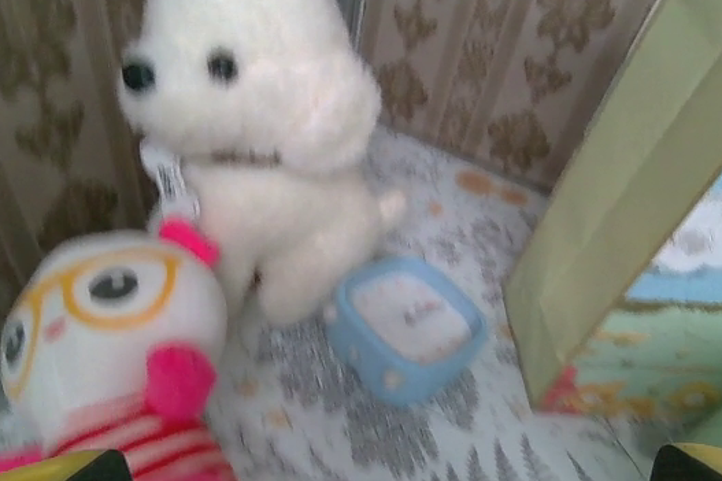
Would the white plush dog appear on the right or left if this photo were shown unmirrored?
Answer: Left
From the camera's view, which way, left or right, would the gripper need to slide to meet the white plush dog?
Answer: Left
